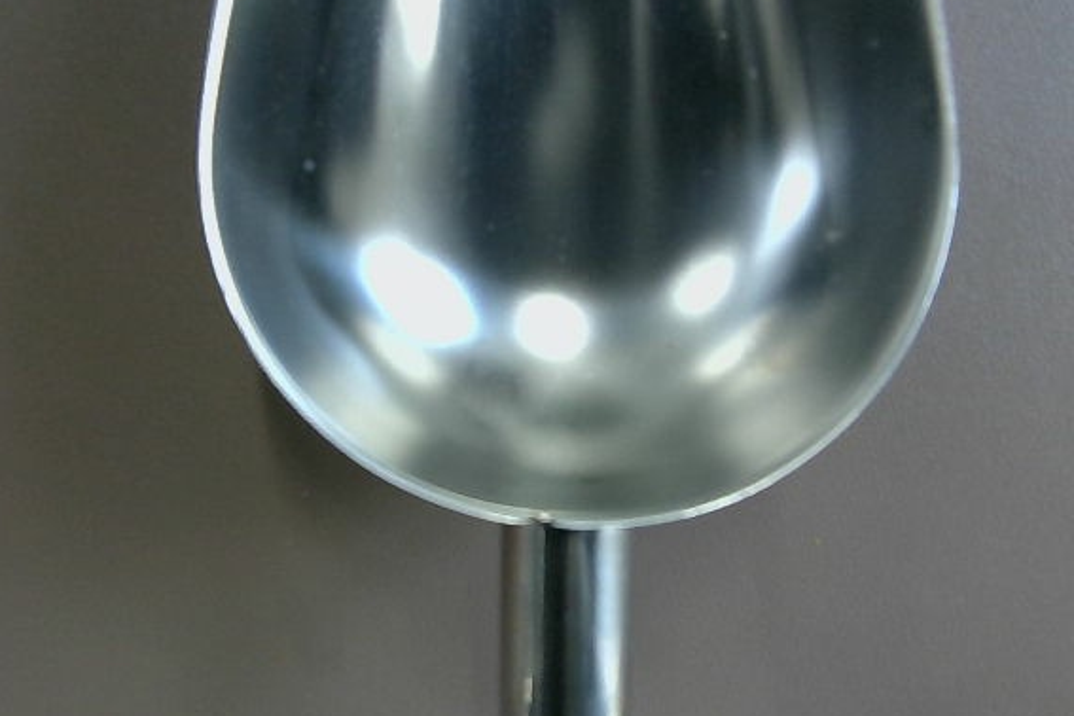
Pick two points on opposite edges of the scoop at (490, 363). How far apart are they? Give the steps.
Physical size ≈ 9.2 cm
Edges: (260, 363), (896, 363)
Size in the image = 896 - 260 = 636 px
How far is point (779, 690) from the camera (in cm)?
17.5
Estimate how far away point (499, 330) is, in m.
0.145
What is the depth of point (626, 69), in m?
0.150
